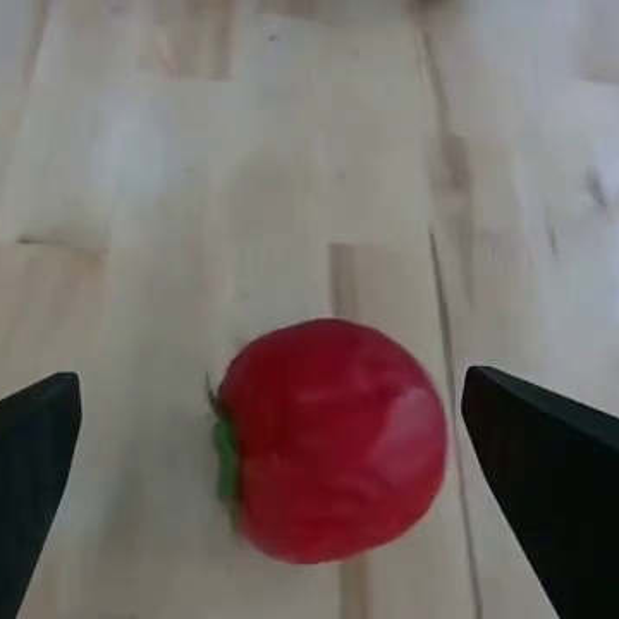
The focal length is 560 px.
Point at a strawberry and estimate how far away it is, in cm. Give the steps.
Pixel: (330, 437)
Edge pixels: (320, 318), (343, 560)
Apparent size = sqrt((343 - 320)^2 + (560 - 318)^2) = 243 px
Actual size ≈ 6.3 cm
Distance from the camera = focal length * actual size / apparent size = 560 * 6.3 / 243 = 14.5 cm
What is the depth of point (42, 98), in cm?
23.9
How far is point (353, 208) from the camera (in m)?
0.235
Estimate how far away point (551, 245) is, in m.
0.240
